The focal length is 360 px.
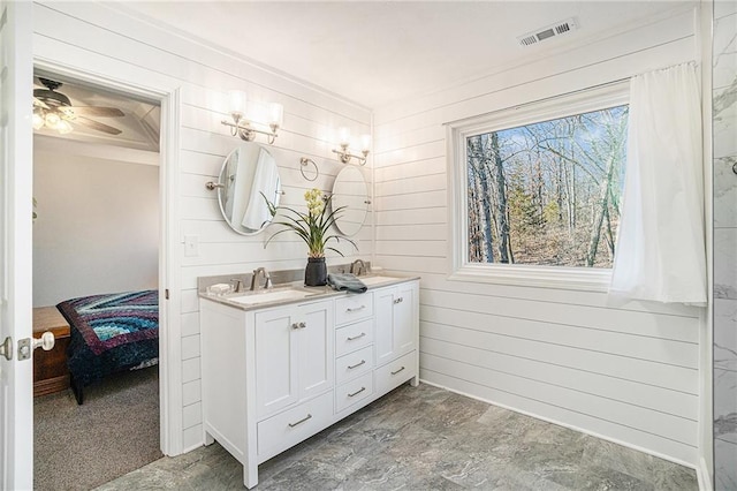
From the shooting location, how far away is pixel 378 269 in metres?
3.29

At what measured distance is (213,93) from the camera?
89.1 inches

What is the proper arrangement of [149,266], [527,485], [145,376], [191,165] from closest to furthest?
[527,485] < [191,165] < [145,376] < [149,266]

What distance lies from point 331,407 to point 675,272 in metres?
2.06

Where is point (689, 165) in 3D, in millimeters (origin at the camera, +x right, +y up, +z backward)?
(1646, 411, -1845)

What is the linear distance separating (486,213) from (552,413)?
4.88 feet

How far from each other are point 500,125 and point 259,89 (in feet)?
5.82

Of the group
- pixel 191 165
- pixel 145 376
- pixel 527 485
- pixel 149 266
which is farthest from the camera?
pixel 149 266

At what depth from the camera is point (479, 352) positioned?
9.00ft

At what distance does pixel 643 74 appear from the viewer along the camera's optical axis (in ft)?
6.68

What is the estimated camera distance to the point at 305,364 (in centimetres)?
208

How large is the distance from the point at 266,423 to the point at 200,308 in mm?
785

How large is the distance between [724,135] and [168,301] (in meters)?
2.86

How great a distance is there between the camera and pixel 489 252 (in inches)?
113

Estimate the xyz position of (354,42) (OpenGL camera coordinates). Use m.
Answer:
(-0.09, 1.27, -2.24)

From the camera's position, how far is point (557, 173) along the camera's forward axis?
2.52 metres

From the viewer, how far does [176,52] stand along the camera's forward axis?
2.10 m

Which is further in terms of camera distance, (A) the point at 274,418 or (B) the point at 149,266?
(B) the point at 149,266

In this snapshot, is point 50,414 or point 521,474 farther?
point 50,414

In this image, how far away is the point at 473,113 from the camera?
108 inches

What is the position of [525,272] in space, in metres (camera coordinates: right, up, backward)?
(1.15, -0.20, -2.63)

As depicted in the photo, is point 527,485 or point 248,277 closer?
point 527,485

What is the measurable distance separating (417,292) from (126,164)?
15.4 ft
